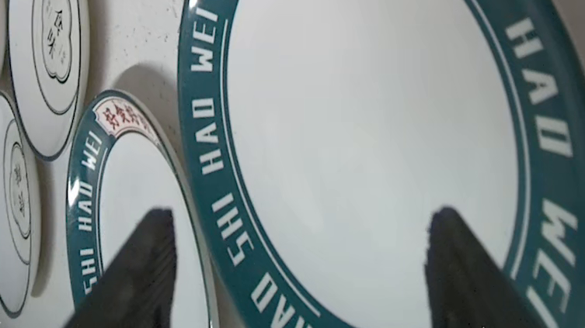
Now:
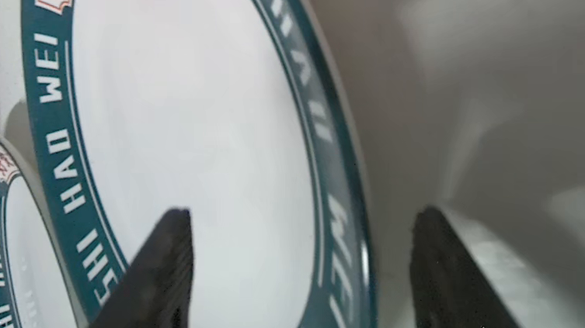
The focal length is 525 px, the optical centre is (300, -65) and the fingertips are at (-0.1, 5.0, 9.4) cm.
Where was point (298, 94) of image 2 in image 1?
[520, 109]
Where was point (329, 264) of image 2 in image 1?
[530, 260]
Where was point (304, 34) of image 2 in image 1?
[563, 60]
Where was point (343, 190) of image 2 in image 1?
[576, 199]
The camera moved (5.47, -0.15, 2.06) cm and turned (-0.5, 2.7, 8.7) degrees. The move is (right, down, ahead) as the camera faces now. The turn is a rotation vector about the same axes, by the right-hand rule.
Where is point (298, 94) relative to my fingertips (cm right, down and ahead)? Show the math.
Match in image 1: (520, 109)
Lens distortion: small
With the camera's turn undone = (520, 109) rotated by (0.5, -2.7, -8.7) degrees = (514, 68)
Shift in x = 514 - 298 = 216 px
Pixels from centre = 514 - 300 = 214 px
Depth = (focal length × move right - pixels from centre × move ahead) / shift = (525 × 5.47 - 214 × 2.06) / 216 = (2871.75 - 440.84) / 216 = 2430.91 / 216 = 11.3 cm
Right of the camera ≈ 0.0 cm
Down from the camera ≈ 3.2 cm
Offset = (right, down, depth) - fingertips = (0.0, 3.2, 11.3) - (-0.1, 5.0, 9.4) = (0.1, -1.8, 1.9) cm
Is that point where the fingertips would close? no
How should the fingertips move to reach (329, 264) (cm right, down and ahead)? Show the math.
Match in image 1: (530, 260)
Lens distortion: small
With the camera's turn undone = (530, 260) rotated by (0.5, -2.7, -8.7) degrees = (545, 211)
Shift in x = 545 - 329 = 216 px
Pixels from centre = 545 - 300 = 245 px
Depth = (focal length × move right - pixels from centre × move ahead) / shift = (525 × 5.47 - 245 × 2.06) / 216 = (2871.75 - 504.7) / 216 = 2367.05 / 216 = 11.0 cm
Right of the camera ≈ 0.6 cm
Down from the camera ≈ 6.5 cm
Offset = (right, down, depth) - fingertips = (0.6, 6.5, 11.0) - (-0.1, 5.0, 9.4) = (0.7, 1.5, 1.6) cm
Is that point where the fingertips would close? no
